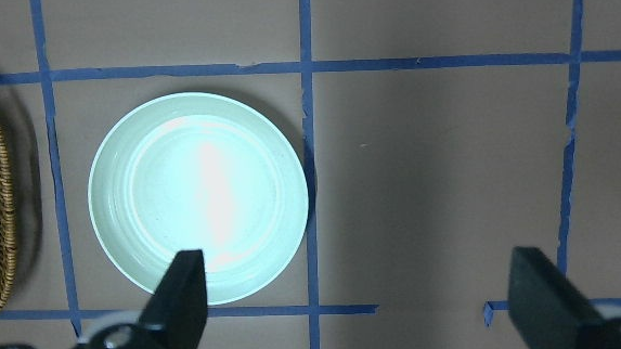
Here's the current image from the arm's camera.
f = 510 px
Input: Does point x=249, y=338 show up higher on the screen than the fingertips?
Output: no
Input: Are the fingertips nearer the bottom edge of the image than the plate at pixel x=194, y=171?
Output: yes
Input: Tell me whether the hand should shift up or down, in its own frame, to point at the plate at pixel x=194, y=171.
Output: down
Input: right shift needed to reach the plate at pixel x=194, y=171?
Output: no
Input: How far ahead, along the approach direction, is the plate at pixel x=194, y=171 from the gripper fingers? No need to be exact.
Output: 30cm
